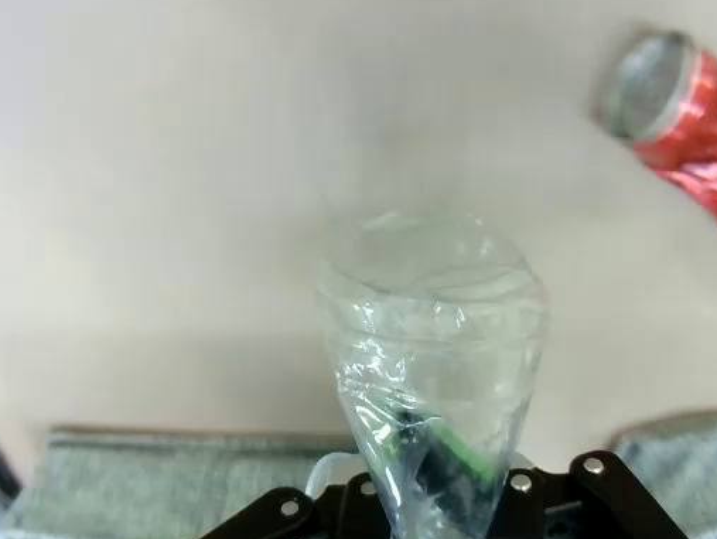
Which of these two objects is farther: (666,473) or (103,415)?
(103,415)

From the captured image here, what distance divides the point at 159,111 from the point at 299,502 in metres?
0.17

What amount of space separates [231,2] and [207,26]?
1.4cm

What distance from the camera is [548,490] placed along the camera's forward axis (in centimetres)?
10.4

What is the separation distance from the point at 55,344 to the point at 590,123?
0.971 feet

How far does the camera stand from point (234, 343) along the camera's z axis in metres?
0.25

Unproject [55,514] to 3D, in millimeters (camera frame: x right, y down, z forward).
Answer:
(-165, 129, 223)

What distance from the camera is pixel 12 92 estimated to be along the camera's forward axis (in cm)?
20.0

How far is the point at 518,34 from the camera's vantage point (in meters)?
0.18

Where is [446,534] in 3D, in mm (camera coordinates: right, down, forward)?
(17, 53, 93)

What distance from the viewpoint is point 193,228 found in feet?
0.74

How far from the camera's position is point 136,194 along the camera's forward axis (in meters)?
0.22

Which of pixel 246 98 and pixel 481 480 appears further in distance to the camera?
pixel 246 98

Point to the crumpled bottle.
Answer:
[432, 357]

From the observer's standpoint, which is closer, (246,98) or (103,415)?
(246,98)

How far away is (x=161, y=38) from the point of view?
0.622ft

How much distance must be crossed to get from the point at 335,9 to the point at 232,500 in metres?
0.23

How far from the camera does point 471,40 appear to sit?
0.607ft
